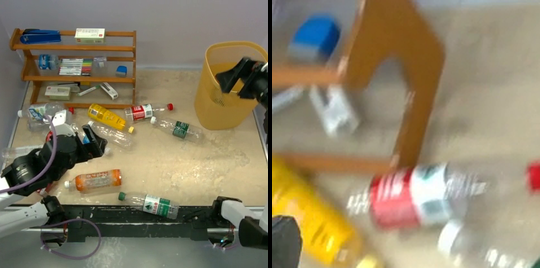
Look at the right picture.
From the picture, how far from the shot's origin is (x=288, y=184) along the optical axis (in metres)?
0.677

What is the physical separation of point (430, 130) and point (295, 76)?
182 millimetres

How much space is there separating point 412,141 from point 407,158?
0.023 m

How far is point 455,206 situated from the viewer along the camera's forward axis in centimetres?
58.0

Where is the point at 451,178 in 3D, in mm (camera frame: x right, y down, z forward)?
(48, 46, 580)

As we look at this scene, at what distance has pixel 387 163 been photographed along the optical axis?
667 millimetres

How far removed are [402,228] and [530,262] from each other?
16.0 cm

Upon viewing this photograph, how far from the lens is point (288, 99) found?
31.56 inches

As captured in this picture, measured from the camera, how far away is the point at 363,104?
0.763 m

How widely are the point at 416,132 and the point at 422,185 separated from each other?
10.9 cm

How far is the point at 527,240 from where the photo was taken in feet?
1.881

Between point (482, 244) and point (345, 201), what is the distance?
0.643ft

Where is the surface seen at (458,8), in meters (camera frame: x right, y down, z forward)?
(0.074, -0.170, 0.770)

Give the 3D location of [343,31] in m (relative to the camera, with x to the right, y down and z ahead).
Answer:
(-0.064, -0.108, 0.614)

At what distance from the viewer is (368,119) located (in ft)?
2.446

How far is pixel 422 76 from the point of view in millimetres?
689

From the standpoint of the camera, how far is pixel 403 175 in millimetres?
612
